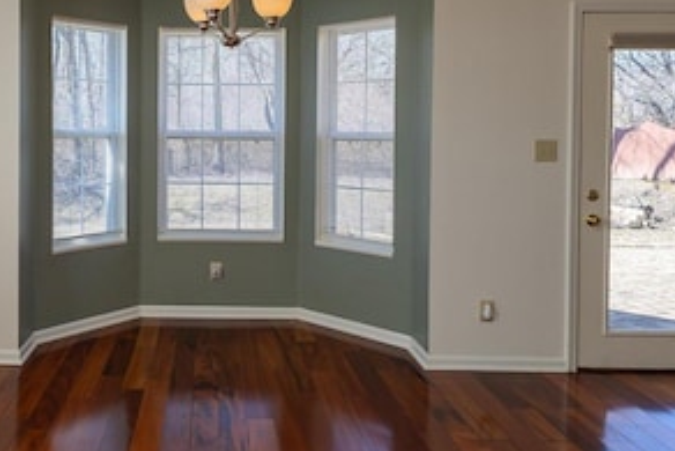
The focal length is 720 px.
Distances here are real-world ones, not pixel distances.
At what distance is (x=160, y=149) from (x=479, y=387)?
2.59 meters

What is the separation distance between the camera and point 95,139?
4.71 meters

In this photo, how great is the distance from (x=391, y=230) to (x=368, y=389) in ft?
4.08

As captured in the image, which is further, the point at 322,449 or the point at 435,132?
the point at 435,132

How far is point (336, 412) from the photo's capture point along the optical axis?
140 inches

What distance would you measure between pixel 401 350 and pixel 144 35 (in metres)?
2.72

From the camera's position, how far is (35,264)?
4211 millimetres

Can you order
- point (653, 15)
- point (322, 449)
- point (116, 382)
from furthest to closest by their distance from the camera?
point (653, 15)
point (116, 382)
point (322, 449)

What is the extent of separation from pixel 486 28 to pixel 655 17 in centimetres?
92

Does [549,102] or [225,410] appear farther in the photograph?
[549,102]

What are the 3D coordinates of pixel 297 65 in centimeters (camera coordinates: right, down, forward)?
(-30, -113, 511)

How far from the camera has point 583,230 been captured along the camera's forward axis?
445 cm

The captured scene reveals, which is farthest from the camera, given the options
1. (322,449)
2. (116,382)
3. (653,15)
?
(653,15)

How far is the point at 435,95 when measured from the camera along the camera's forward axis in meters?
4.27

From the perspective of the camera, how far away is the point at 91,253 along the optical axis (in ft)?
15.3

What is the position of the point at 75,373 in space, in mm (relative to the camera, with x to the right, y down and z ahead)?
(-1450, 820, 3836)

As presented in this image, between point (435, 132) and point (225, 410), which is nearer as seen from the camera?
point (225, 410)

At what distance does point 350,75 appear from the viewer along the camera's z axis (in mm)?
4987

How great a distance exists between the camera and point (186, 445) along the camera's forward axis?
3.03 m

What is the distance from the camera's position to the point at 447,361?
14.4 ft

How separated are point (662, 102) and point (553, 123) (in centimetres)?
61

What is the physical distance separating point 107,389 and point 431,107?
2384 mm

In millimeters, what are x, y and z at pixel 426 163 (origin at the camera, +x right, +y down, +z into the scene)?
(484, -370, 4371)
